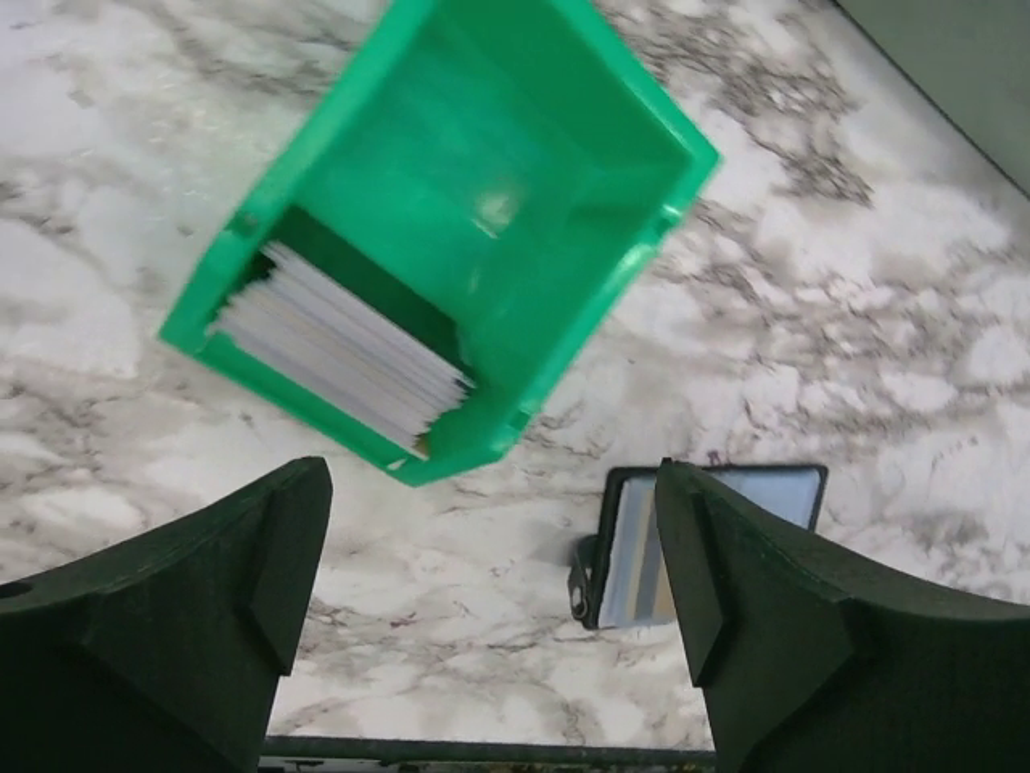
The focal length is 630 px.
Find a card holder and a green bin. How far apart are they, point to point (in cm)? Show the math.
Card holder: pixel (636, 549), depth: about 36.3 cm
Green bin: pixel (485, 179), depth: about 28.3 cm
Offset across the image: about 20.3 cm
Depth offset = 36.3 - 28.3 = 8.0 cm
Total distance = sqrt(offset across the image^2 + depth offset^2) = sqrt(20.3^2 + 8.0^2) = 21.8 cm
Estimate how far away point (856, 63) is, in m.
0.332
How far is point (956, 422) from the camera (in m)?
0.440
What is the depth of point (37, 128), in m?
0.225
